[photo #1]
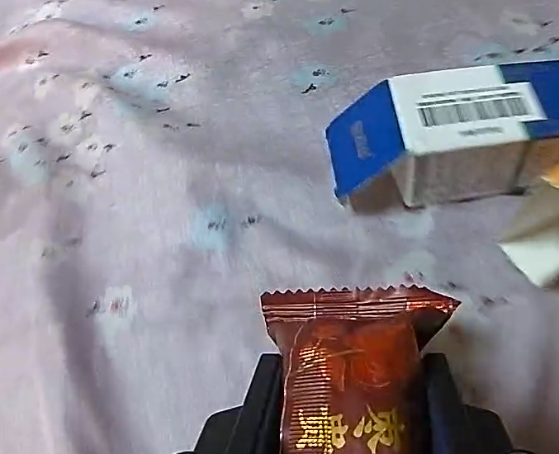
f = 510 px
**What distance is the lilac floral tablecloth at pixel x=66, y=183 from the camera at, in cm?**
21.6

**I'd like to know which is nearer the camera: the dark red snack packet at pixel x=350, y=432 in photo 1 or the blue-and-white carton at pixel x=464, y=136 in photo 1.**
dark red snack packet

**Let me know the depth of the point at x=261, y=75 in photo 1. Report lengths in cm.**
23.7

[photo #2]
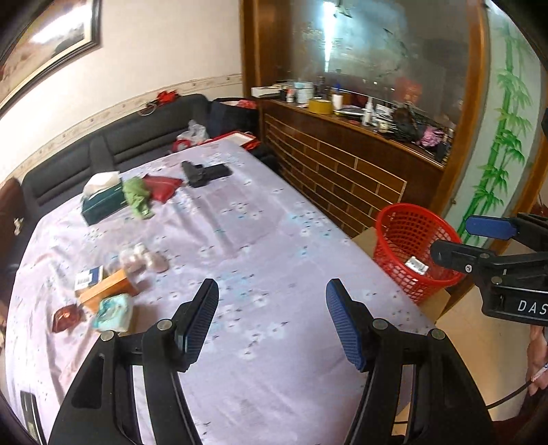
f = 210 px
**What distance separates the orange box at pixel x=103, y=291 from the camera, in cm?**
23.3

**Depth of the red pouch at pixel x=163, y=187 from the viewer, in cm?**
48.2

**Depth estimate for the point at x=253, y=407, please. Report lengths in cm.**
17.6

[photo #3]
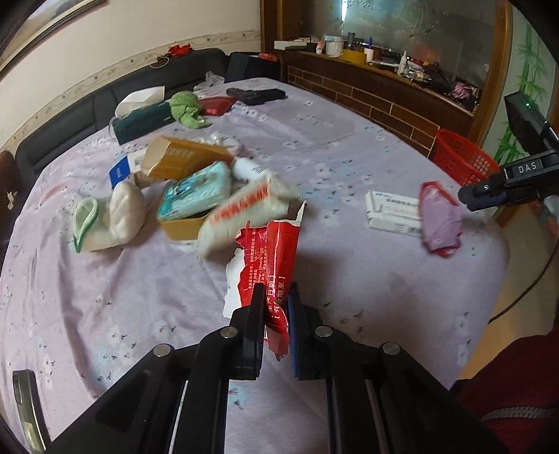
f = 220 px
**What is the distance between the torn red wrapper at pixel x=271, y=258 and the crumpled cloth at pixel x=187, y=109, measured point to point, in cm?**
43.7

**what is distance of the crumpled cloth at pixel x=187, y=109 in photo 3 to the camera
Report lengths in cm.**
39.4

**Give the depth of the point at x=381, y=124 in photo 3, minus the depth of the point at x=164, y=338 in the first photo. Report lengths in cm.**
59.5

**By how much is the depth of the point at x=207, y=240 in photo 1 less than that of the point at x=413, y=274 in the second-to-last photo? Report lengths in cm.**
7.2

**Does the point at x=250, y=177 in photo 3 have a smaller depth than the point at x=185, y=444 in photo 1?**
no

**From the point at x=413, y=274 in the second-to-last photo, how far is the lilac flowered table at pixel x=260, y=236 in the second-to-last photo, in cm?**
26.5

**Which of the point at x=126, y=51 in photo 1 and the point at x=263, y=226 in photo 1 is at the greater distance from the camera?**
point at x=126, y=51 in photo 1

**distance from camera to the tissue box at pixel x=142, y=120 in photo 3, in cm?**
37.2

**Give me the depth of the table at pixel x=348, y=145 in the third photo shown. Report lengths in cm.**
34.3

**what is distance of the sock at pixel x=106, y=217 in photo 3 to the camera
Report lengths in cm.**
18.1

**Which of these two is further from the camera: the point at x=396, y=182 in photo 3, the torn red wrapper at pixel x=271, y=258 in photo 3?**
point at x=396, y=182 in photo 3

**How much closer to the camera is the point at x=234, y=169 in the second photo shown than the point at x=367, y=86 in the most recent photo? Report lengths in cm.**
15.1

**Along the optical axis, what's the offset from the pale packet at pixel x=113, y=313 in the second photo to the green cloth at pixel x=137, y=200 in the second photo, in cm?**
22.5

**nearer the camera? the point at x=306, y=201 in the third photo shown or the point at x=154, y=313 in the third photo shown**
point at x=154, y=313 in the third photo shown

